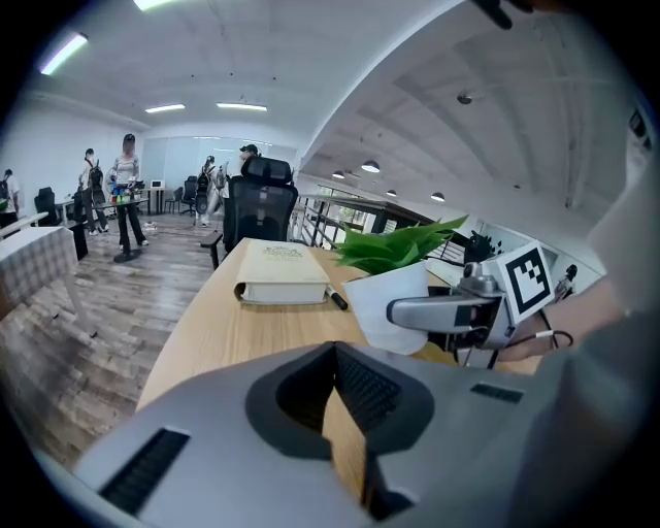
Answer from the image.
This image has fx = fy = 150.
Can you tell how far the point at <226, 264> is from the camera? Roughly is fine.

Roughly 33 centimeters

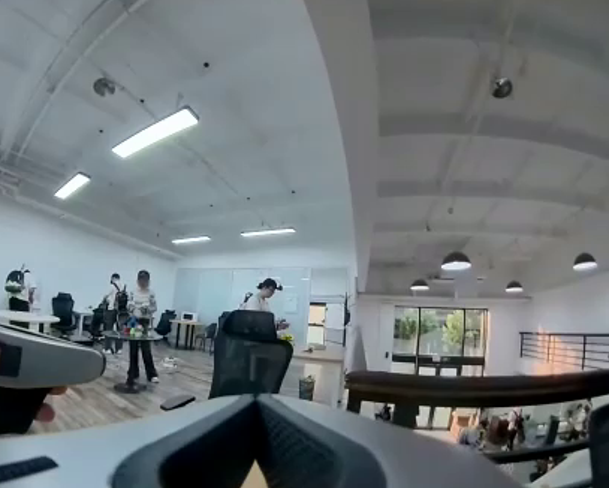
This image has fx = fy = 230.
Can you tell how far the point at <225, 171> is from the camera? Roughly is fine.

Roughly 403 centimeters

